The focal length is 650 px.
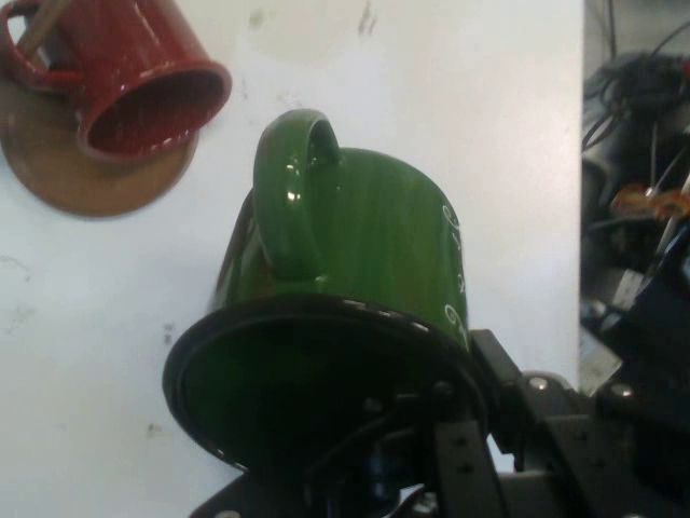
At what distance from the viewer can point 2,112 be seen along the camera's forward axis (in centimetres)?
47.3

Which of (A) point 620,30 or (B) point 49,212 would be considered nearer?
(B) point 49,212

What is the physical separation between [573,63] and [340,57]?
16.5cm

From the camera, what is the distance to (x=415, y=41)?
1.550ft

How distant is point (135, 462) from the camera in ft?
1.634

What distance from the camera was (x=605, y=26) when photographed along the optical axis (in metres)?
1.397

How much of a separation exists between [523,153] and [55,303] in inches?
14.35

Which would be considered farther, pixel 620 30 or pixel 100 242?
pixel 620 30

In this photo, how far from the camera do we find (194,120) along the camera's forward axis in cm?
43.8

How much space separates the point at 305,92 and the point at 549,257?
0.700ft

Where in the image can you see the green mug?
(356, 248)

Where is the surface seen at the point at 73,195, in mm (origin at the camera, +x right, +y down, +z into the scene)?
(-197, -45, 475)

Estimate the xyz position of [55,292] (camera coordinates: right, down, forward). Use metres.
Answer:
(-0.219, 0.026, 0.497)

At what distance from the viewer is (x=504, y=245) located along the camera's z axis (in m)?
0.472

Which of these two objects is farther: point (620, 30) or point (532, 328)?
point (620, 30)

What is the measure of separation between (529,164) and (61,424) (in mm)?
399

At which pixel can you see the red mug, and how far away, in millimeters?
(129, 76), 352 millimeters

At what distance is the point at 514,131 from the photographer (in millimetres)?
468

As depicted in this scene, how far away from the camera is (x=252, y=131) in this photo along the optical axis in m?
0.483
